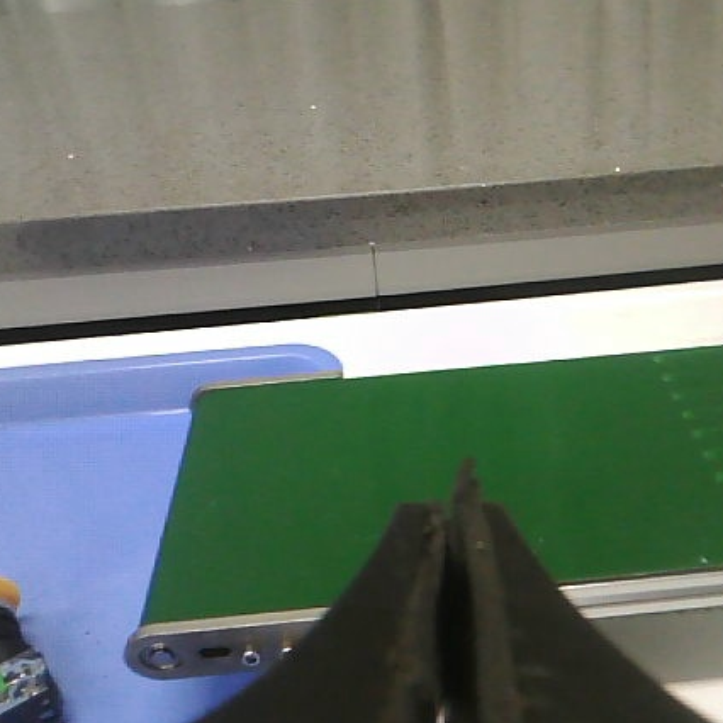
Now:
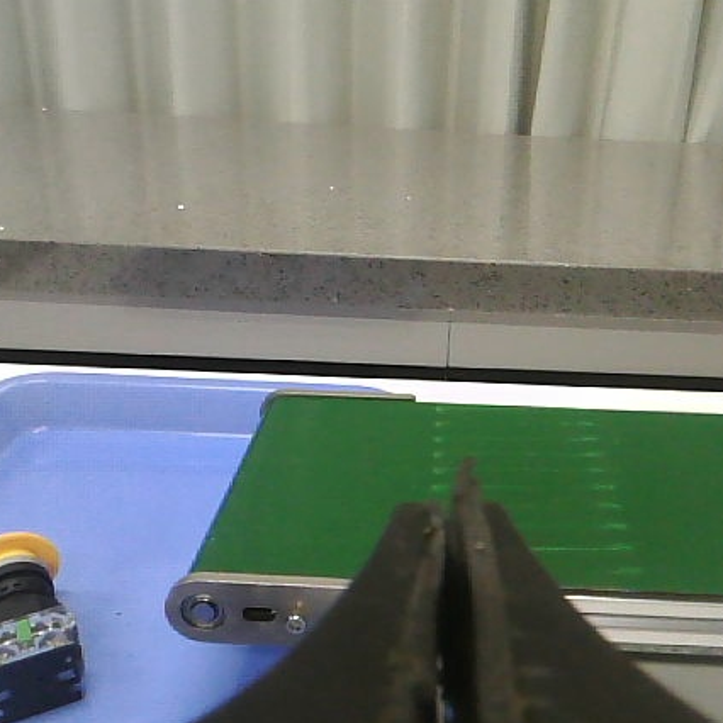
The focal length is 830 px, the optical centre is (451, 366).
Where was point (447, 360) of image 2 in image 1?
[376, 290]
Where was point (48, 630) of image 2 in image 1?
[20, 677]
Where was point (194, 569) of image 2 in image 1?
[146, 614]
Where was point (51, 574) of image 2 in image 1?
[14, 610]
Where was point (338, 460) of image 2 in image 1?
[273, 463]
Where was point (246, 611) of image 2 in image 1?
[203, 651]
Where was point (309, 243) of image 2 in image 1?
[214, 191]
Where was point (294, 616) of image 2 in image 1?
[248, 652]
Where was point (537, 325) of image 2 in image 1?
[461, 245]
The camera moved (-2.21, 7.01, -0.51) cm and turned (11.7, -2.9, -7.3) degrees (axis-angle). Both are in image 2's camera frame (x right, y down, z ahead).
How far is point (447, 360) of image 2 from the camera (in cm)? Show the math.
Match in image 1: (376, 290)
Lens distortion: small
Without the rotation = (376, 290) rotated by (-11.7, 2.9, 7.3) degrees = (418, 453)
Disparity in y = 453 - 360 = 93 px
Pixels from centre = 453 - 366 = 87 px
Depth = (focal length * move down - pixels from centre * move ahead) / disparity = (830 * 7.01 - 87 * (-0.51)) / 93 = (5818.3 - (-44.37)) / 93 = 5862.67 / 93 = 63.0 cm
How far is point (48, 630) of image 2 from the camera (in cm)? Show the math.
Match in image 1: (20, 677)
Lens distortion: small
Without the rotation = (20, 677) rotated by (-11.7, 2.9, 7.3) degrees = (-16, 815)
Disparity in y = 815 - 630 = 185 px
Pixels from centre = 815 - 366 = 449 px
Depth = (focal length * move down - pixels from centre * move ahead) / disparity = (830 * 7.01 - 449 * (-0.51)) / 185 = (5818.3 - (-228.99)) / 185 = 6047.29 / 185 = 32.7 cm
